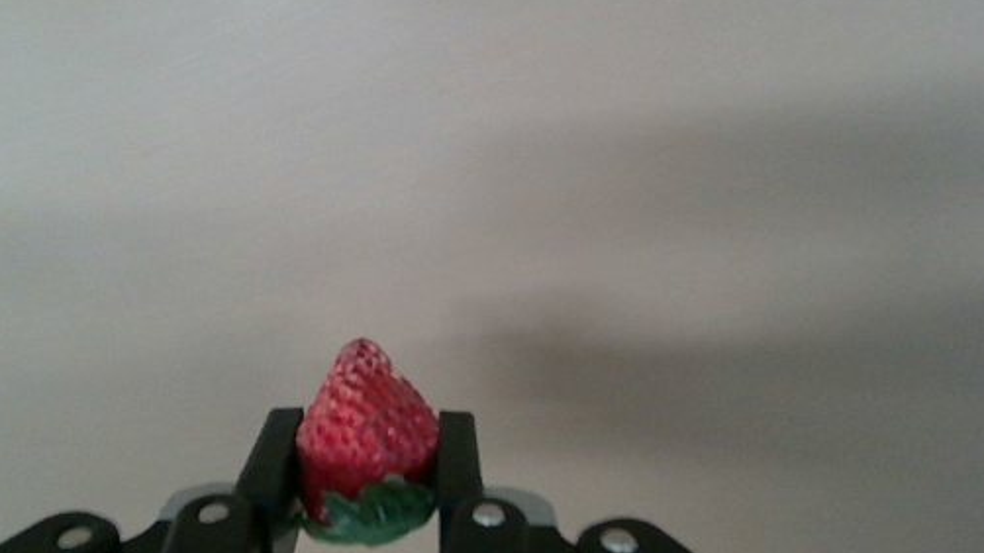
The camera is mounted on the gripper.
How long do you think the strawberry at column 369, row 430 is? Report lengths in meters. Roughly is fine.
approx. 0.04 m
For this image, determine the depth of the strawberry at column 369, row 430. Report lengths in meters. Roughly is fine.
approx. 0.13 m
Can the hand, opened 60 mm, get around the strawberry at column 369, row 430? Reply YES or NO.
YES
